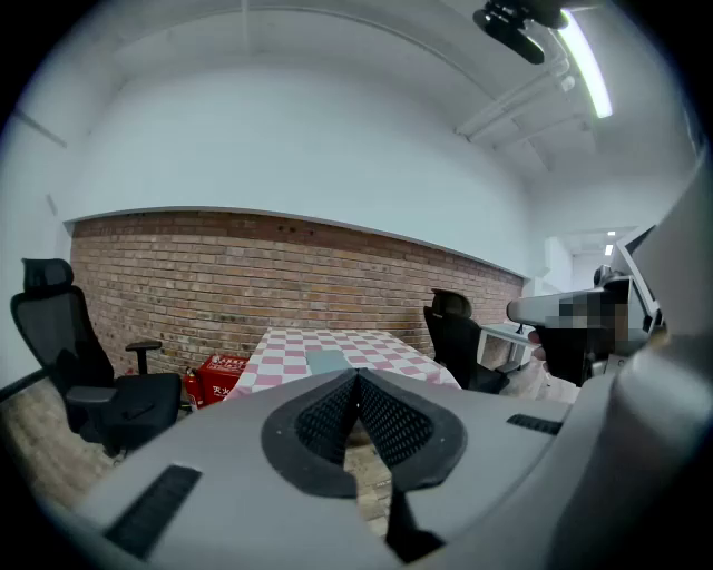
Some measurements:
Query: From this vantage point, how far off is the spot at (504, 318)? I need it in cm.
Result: 180.3 cm
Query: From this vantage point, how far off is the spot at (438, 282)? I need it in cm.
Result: 135.6 cm
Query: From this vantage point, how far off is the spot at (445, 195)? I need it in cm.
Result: 117.9 cm
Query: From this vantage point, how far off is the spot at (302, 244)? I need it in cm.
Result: 100.5 cm
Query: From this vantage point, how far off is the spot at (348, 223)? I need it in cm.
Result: 95.2 cm
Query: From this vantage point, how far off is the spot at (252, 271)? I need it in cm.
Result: 92.0 cm
